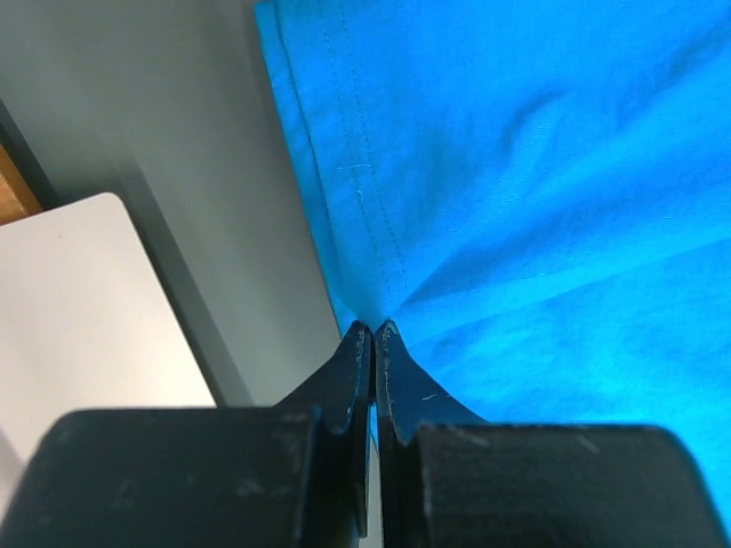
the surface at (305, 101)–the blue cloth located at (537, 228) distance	104mm.
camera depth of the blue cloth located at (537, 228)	180mm.
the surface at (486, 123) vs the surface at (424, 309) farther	The surface at (424, 309).
